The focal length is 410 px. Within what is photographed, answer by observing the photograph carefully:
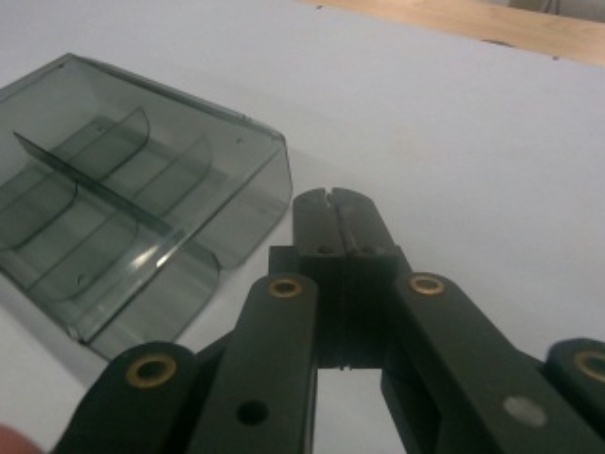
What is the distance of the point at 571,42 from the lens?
326mm

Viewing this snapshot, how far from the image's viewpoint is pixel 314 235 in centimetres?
8.8

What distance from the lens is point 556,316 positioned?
0.18m

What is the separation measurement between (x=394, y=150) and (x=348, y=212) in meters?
0.17

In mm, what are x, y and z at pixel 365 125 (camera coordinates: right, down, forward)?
(42, -67, 271)

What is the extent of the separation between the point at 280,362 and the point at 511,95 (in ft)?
0.92

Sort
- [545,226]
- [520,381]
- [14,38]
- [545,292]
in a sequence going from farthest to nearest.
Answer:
1. [14,38]
2. [545,226]
3. [545,292]
4. [520,381]

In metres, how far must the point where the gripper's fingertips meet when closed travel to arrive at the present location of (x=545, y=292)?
0.13

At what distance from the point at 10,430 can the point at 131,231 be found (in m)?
0.11

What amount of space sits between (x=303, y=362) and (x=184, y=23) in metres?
0.41

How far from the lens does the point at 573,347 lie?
6.1 cm

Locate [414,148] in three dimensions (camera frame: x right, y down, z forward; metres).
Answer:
(0.069, -0.048, 0.252)

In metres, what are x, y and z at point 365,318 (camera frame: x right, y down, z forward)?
(0.012, 0.018, 0.081)

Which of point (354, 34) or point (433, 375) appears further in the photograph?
point (354, 34)

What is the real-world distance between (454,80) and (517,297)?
0.562 ft

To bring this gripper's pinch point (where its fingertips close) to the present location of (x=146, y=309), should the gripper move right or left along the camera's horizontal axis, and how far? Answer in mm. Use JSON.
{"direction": "left", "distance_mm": 82}

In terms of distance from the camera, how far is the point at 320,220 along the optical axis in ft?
0.31

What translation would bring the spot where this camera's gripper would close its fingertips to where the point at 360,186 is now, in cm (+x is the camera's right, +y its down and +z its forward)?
(2.5, -3.0, 12.5)

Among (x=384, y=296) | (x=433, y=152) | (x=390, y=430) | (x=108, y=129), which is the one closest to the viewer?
(x=384, y=296)

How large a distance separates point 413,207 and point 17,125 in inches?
9.94

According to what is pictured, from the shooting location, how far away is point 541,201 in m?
0.22

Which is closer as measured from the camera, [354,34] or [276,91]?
[276,91]

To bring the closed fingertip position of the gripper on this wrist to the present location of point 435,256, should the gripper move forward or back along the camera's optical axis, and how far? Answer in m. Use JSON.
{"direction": "forward", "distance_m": 0.092}

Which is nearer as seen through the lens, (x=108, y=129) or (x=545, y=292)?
(x=545, y=292)

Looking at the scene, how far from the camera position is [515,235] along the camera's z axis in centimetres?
20.7

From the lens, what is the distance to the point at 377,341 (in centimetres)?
8.1

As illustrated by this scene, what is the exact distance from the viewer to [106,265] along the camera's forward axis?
0.22 meters
